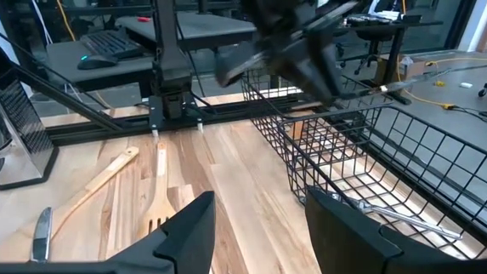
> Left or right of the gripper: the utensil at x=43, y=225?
Left.
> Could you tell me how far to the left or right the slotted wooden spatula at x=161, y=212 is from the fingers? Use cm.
Left by 13.3 centimetres.
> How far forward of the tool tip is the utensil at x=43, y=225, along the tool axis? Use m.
Approximately 0.238 metres.
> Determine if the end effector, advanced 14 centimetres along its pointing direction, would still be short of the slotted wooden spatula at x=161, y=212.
Yes.
